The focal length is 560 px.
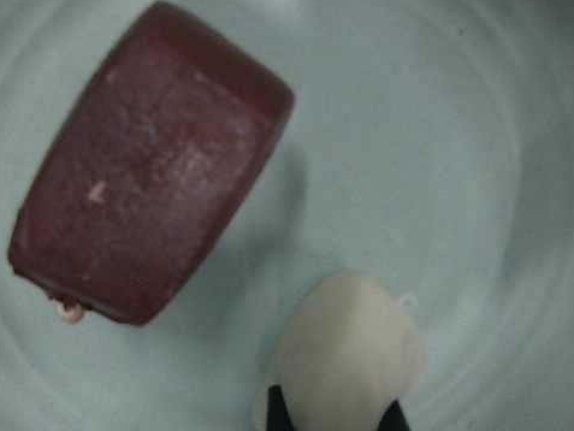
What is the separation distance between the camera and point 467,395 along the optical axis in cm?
17.1

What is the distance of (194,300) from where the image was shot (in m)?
0.156

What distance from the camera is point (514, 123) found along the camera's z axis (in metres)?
0.143

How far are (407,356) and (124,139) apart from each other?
0.101m

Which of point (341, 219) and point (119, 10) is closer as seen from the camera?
point (119, 10)

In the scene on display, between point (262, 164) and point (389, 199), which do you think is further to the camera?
point (389, 199)

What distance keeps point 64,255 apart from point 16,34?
55 millimetres

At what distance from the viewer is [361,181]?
14.8 cm

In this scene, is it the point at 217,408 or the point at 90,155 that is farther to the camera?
the point at 217,408

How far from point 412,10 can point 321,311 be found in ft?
0.262

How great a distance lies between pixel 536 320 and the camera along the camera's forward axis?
16.1 centimetres

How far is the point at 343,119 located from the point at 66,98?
0.068 meters

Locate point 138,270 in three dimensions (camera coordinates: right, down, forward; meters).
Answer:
(-0.028, 0.010, 0.106)

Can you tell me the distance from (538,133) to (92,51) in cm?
11.3

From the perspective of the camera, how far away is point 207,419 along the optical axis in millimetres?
171

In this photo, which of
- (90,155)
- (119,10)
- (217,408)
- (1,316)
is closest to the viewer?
(90,155)

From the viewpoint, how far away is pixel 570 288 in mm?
154

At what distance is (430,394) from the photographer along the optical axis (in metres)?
0.173

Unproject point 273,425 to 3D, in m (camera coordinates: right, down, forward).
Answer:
(-0.003, 0.051, 0.134)

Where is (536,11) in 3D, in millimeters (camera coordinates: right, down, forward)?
(57, -47, 127)

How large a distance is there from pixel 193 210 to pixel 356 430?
0.072m

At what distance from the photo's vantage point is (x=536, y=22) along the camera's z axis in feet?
0.424

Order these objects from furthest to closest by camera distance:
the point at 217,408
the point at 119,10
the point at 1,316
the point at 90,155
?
the point at 217,408
the point at 1,316
the point at 119,10
the point at 90,155
